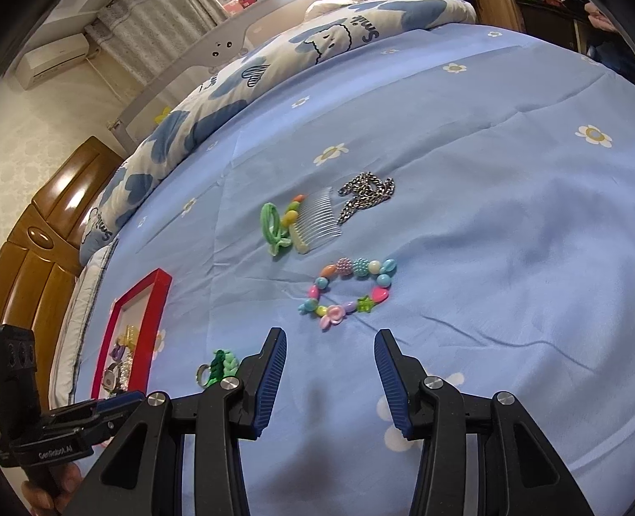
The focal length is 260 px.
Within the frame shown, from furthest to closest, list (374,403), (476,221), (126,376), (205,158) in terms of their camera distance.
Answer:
1. (205,158)
2. (126,376)
3. (476,221)
4. (374,403)

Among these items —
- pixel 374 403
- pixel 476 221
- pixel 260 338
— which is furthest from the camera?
pixel 260 338

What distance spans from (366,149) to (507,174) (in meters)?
0.165

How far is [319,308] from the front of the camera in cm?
18.7

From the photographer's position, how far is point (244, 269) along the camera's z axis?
0.268m

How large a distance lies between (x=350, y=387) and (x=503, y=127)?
0.291 m

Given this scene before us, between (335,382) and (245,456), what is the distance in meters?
0.092

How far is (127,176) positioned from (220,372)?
100.9 centimetres

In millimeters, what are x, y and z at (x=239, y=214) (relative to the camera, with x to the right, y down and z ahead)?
(-107, -60, 338)

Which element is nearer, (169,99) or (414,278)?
(414,278)

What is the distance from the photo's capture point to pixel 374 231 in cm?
20.8

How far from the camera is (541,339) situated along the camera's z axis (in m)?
0.090

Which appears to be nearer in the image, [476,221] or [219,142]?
[476,221]

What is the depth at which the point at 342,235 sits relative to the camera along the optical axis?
0.732 feet

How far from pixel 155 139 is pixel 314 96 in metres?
0.657

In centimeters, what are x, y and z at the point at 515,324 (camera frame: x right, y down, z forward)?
(11.0, 3.6, 10.7)

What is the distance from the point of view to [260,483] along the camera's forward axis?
0.120 metres

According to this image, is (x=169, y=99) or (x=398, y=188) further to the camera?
(x=169, y=99)

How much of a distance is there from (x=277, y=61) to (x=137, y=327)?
0.825 metres

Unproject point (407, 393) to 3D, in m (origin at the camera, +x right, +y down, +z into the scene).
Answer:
(0.029, 0.044, 0.071)

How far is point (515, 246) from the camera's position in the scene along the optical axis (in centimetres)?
13.2

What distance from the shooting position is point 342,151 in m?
0.301

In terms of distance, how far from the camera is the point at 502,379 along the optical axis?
0.093m
